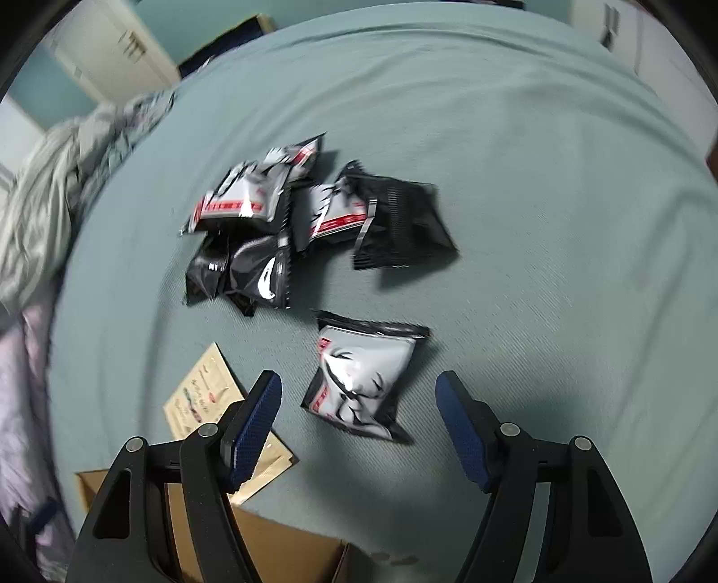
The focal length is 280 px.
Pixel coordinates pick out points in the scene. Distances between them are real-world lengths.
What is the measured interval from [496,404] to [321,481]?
103mm

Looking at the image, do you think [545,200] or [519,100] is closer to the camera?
[545,200]

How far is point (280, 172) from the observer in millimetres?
153

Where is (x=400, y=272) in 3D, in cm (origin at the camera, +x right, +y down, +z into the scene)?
(2.5, -1.7, 15.7)

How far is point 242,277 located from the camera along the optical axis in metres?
0.148

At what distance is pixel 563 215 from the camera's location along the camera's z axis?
0.464 ft

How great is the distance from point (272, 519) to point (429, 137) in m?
0.292

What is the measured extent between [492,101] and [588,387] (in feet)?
0.814

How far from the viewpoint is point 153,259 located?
0.223 metres

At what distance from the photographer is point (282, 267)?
13.8cm

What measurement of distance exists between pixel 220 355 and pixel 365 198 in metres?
0.137

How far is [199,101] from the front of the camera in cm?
36.5

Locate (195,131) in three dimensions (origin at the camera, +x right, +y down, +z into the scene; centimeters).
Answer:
(-24.2, -25.5, 30.4)

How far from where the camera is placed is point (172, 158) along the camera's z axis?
294mm

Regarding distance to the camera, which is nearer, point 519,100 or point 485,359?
point 485,359

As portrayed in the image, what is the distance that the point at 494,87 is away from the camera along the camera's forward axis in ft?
0.633

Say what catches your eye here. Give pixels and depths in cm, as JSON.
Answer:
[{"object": "single black-and-white snack packet", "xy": [364, 381], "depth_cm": 12.2}]

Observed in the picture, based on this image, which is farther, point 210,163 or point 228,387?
point 210,163
